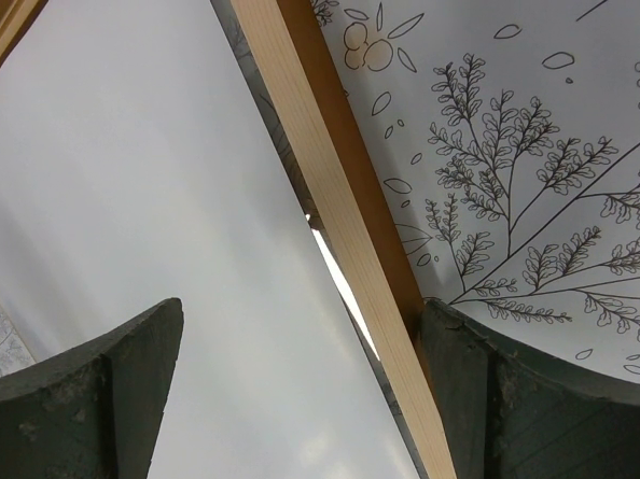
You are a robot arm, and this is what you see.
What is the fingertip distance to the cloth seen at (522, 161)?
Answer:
I estimate 3.3 inches.
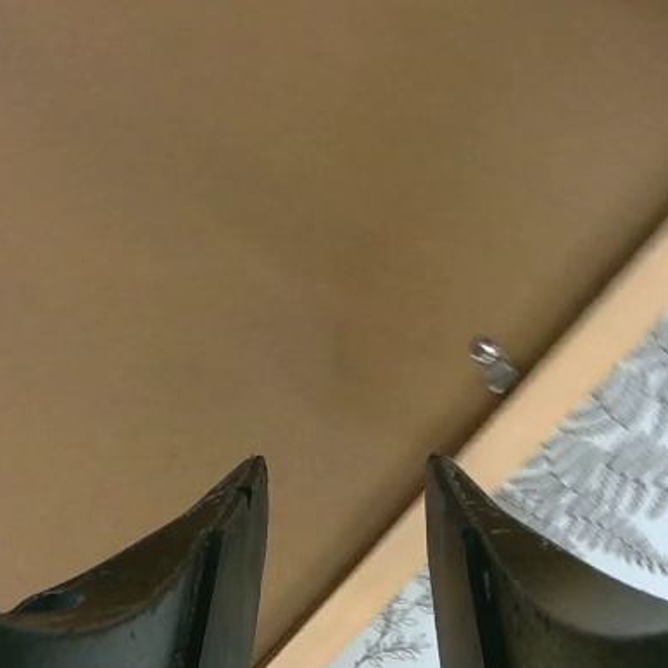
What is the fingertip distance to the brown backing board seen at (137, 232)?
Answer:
I estimate 4.2 inches.
